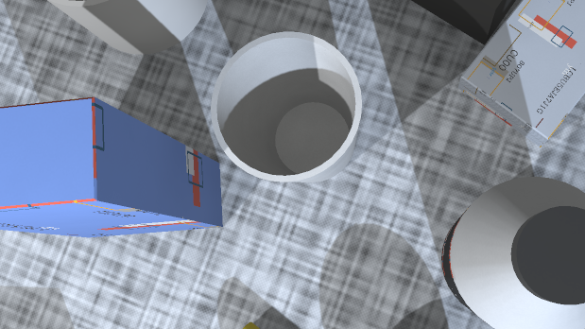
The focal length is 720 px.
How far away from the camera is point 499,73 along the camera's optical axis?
39.7cm

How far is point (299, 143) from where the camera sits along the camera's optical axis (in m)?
0.43

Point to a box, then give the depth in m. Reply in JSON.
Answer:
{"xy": [559, 38], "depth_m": 0.394}

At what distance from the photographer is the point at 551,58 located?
15.48 inches

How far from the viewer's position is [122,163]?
0.29 meters

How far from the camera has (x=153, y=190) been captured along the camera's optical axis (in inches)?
12.81

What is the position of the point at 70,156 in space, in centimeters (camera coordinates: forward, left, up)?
(27.0, 8.2, 0.3)

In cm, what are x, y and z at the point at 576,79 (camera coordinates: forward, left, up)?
(38.9, -15.4, 4.6)

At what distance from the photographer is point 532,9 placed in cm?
39.9

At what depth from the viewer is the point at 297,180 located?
338 millimetres

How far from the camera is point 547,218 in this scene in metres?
0.22

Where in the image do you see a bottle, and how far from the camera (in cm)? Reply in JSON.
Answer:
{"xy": [541, 259], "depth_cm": 21.9}

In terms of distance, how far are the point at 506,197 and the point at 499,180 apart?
0.15 meters
